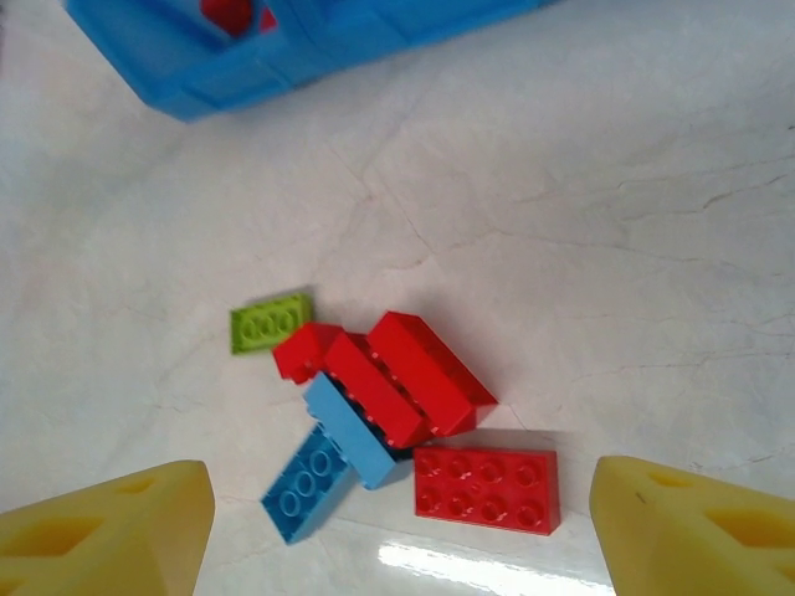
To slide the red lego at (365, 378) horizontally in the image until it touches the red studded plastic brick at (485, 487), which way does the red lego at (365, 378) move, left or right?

right

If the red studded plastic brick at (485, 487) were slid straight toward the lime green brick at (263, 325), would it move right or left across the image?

left

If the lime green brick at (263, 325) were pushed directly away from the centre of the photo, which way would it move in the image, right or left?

left

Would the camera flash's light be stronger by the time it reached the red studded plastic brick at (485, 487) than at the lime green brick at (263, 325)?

yes

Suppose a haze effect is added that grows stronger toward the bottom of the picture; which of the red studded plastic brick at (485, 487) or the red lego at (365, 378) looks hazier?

the red studded plastic brick

